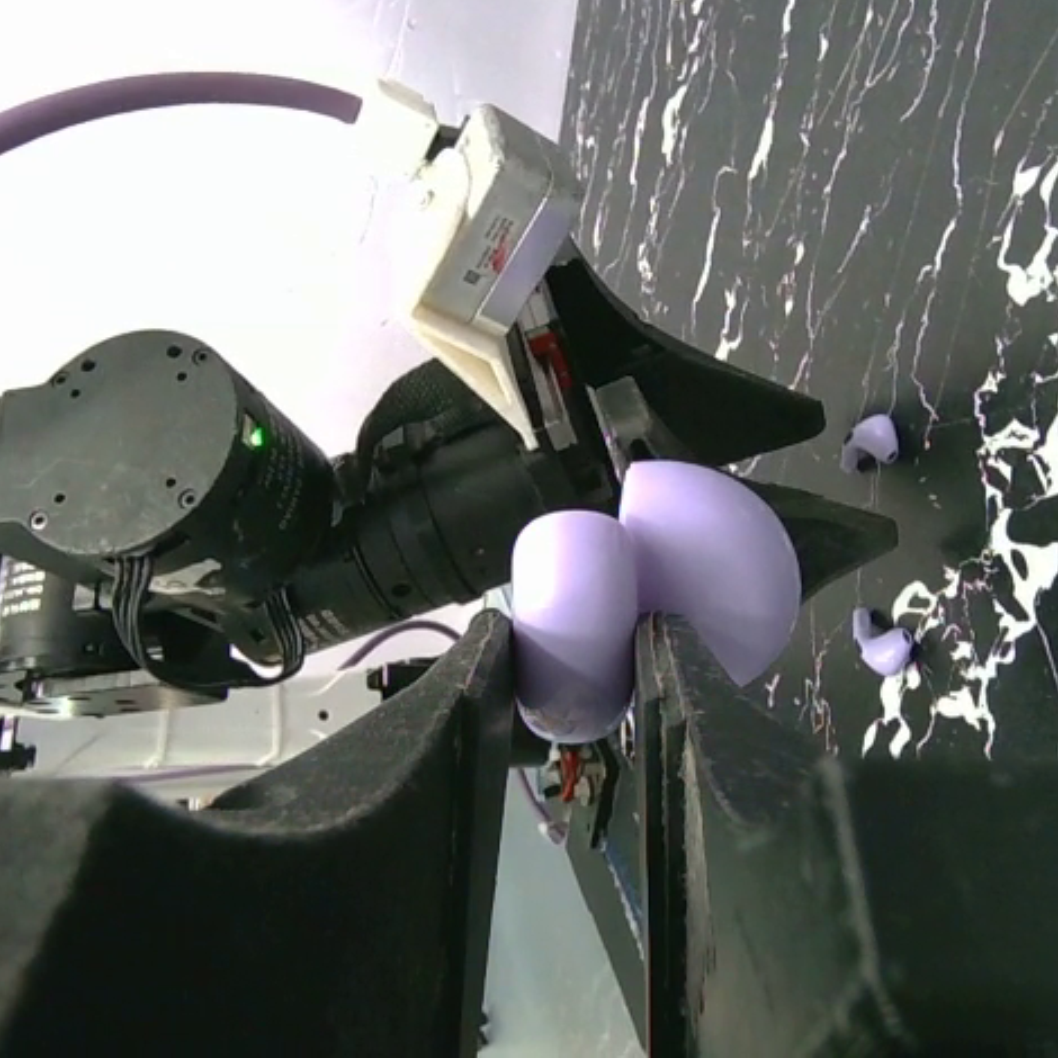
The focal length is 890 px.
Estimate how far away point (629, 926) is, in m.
0.517
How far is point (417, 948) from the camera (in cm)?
6.9
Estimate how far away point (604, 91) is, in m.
0.629
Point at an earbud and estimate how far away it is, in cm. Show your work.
Location: (874, 437)
Edges: (842, 449), (896, 434)
Span in the image = √((896 - 842)² + (449 - 434)²) = 56 px
Physical span ≈ 2.0 cm
Depth = focal length × physical span / span in the image = 890 × 2.0 / 56 = 31.8 cm
